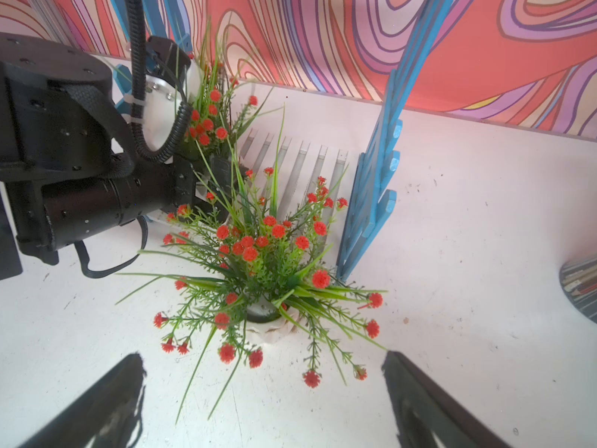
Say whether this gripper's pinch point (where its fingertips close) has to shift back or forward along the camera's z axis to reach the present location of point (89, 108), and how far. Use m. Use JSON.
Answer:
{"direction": "forward", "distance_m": 0.035}

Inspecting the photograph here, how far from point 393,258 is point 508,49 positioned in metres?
0.385

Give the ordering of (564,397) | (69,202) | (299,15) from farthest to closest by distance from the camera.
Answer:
1. (299,15)
2. (564,397)
3. (69,202)

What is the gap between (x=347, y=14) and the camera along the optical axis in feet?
1.486

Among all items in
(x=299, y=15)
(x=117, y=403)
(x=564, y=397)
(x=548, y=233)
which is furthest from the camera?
(x=299, y=15)

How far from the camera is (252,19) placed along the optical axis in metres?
0.482

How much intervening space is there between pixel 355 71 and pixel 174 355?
554 mm

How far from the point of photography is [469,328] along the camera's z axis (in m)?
0.329

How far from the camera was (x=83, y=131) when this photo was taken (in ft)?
0.451

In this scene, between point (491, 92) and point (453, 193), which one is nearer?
point (453, 193)

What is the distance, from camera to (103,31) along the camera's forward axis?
550 mm

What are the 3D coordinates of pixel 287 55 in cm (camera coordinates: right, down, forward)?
(-2.5, -32.5, 52.0)

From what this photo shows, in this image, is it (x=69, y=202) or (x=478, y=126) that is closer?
(x=69, y=202)

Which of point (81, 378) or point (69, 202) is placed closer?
point (69, 202)

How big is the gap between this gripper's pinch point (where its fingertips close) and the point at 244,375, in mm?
215

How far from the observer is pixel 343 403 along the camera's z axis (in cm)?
27.5

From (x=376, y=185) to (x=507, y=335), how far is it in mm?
256

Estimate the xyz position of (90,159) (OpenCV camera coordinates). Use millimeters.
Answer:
(-137, -40, 149)

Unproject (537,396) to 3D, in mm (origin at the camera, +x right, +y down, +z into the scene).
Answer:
(252, 172, 301)

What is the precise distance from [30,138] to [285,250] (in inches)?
6.56

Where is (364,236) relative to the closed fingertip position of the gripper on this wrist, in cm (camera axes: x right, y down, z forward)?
(6.7, -4.0, 13.4)

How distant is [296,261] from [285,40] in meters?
0.480

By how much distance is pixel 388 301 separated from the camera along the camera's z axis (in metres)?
0.333

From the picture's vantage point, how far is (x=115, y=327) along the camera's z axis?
0.276 metres

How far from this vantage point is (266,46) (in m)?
0.513

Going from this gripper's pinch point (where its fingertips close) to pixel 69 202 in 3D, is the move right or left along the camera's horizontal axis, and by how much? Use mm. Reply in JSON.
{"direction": "left", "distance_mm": 145}

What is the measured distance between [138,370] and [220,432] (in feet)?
0.751
